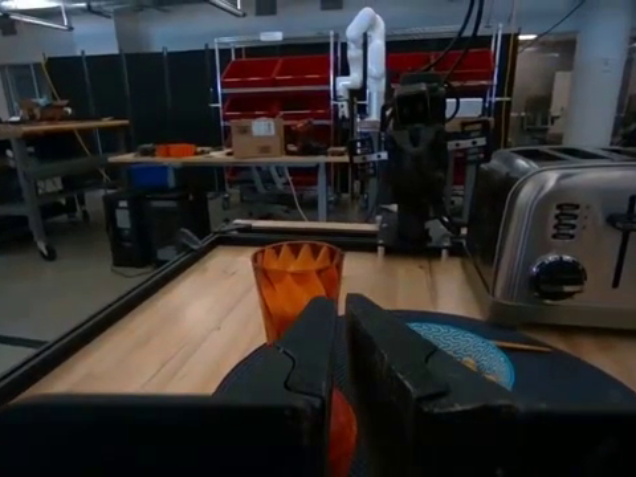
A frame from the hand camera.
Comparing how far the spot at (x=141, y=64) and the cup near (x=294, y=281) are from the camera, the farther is the spot at (x=141, y=64).
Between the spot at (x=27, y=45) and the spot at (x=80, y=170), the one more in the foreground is the spot at (x=80, y=170).
